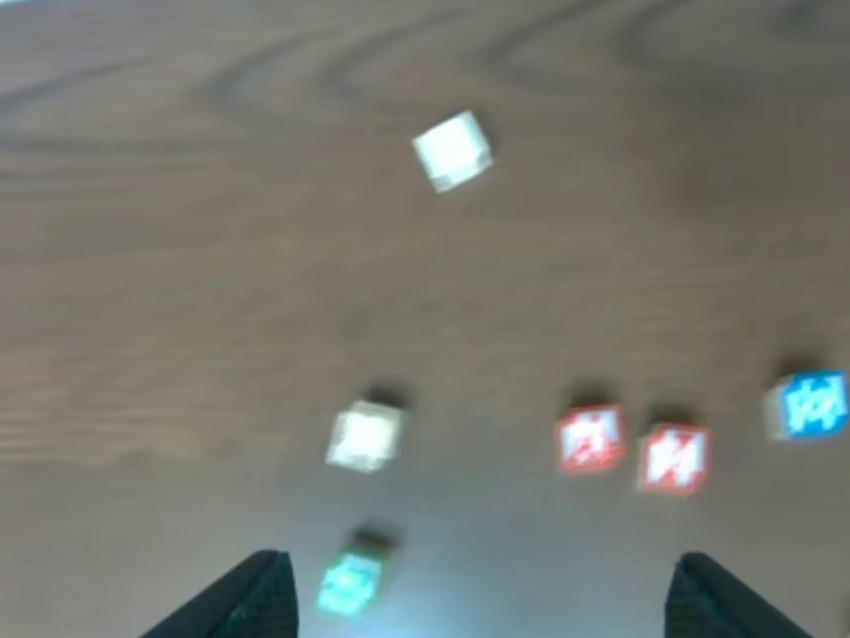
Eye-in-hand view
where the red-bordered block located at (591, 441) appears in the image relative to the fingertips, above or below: Above
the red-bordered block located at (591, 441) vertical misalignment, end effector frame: Down 149 millimetres
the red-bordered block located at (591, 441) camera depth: 390 millimetres
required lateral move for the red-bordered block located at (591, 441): Right
